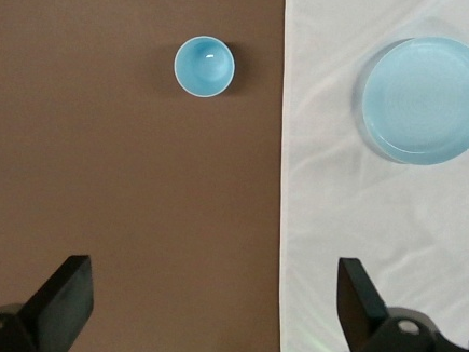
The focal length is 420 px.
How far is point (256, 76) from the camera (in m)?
0.606
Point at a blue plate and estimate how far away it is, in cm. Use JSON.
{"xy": [427, 98], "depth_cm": 59.7}
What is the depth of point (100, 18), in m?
0.599
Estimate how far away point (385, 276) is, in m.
0.654
